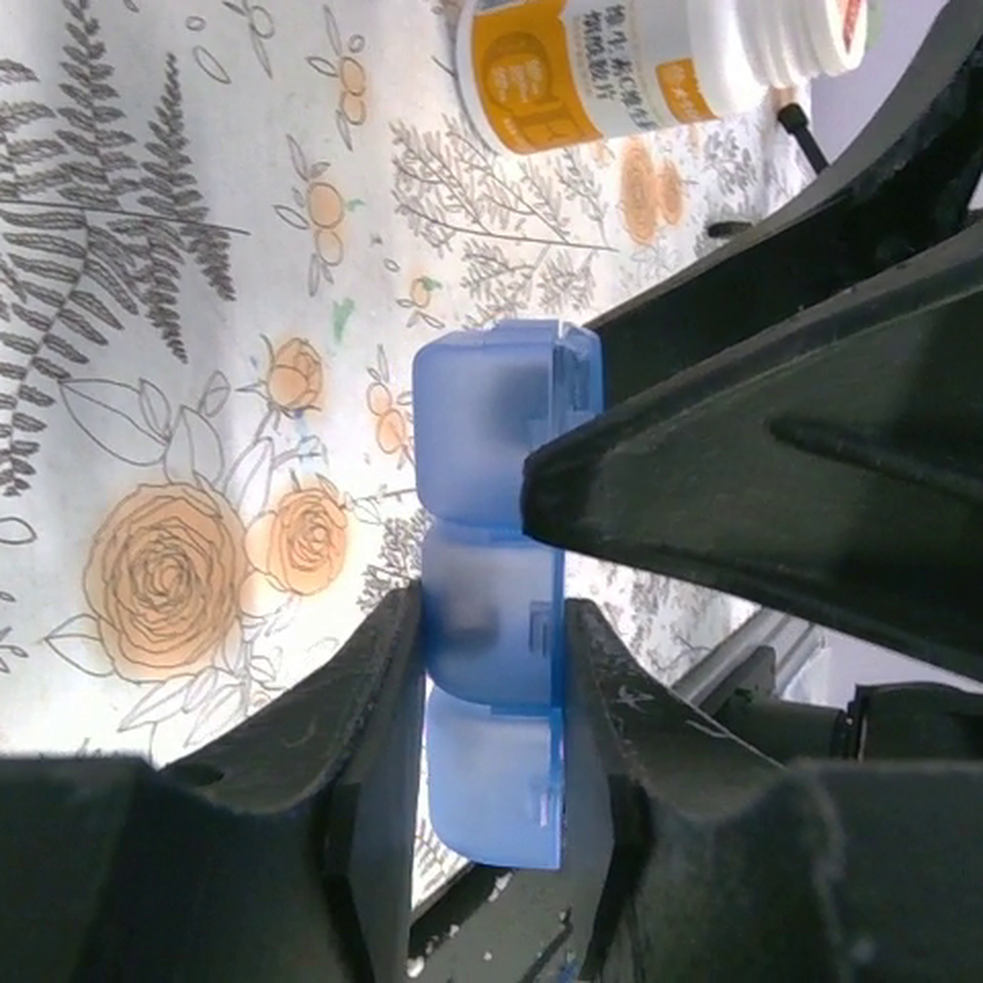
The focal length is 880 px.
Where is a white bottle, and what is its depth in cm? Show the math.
Location: (580, 70)
Edge pixels: (459, 76), (816, 76)
Apparent span = 816 - 459 = 357 px
True span ≈ 10.1 cm
Depth = focal length × true span / apparent span = 880 × 10.1 / 357 = 24.9 cm
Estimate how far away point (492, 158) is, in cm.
28.4
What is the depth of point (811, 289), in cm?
16.1
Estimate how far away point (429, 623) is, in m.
0.134
